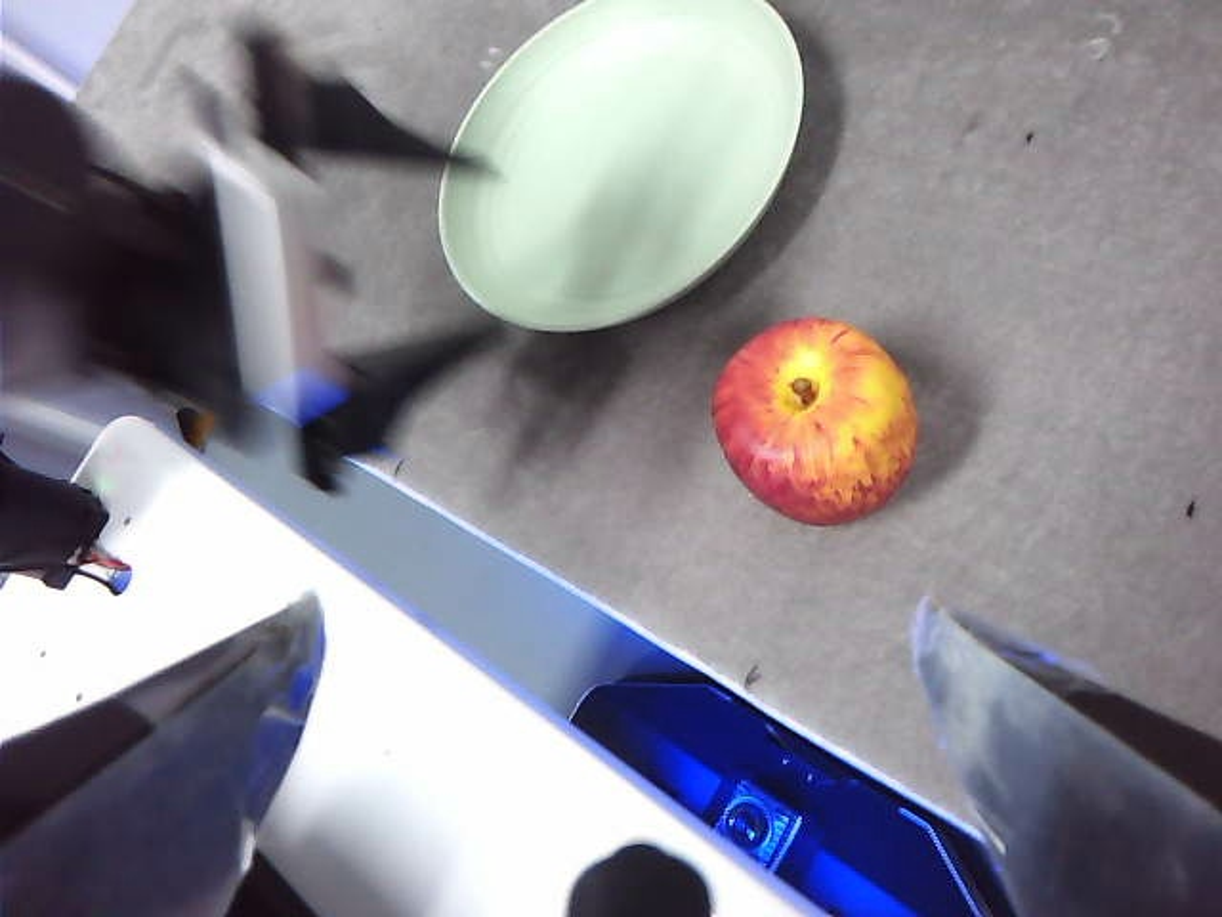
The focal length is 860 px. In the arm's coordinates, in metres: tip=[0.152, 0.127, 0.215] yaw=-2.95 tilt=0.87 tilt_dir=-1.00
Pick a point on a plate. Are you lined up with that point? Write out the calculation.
Plate: pixel (621, 161)
Where the gripper would land if lowered straight down: (854, 751)
Offset right in the picture ≈ -0.091 m
Offset up in the picture ≈ 0.295 m
Picture right, in the arm's axes = (cos(yaw), sin(yaw)) = (cos(-2.95), sin(-2.95)) = (-0.982, -0.190)
Picture up, in the arm's axes = (-sin(yaw), cos(yaw)) = (0.190, -0.982)
Move = offset right * picture right + offset up * picture up = -0.091 * (-0.982, -0.190) + 0.295 * (0.190, -0.982) = (0.145, -0.272) m
New position = tip + move = (0.152, 0.127) + (0.145, -0.272) = (0.297, -0.145) m
Distance to move = sqrt(0.145^2 + (-0.272)^2) = 0.308 m
Lined up (within 0.02 m)? 0.308 >= 0.02, so no
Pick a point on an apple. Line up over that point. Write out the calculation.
Apple: pixel (816, 423)
Where the gripper would land if lowered straight down: (854, 751)
Offset right in the picture ≈ 0.009 m, after correcting for the viewing angle (in raw pixels, the point is left of the landing spot)
Offset up in the picture ≈ 0.098 m
Picture right, in the arm's axes = (cos(yaw), sin(yaw)) = (cos(-2.95), sin(-2.95)) = (-0.982, -0.190)
Picture up, in the arm's axes = (-sin(yaw), cos(yaw)) = (0.190, -0.982)
Move = offset right * picture right + offset up * picture up = 0.009 * (-0.982, -0.190) + 0.098 * (0.190, -0.982) = (0.010, -0.098) m
New position = tip + move = (0.152, 0.127) + (0.010, -0.098) = (0.162, 0.029) m
Distance to move = sqrt(0.010^2 + (-0.098)^2) = 0.099 m
Lined up before the move (within 0.02 m)? 0.099 >= 0.02, so no
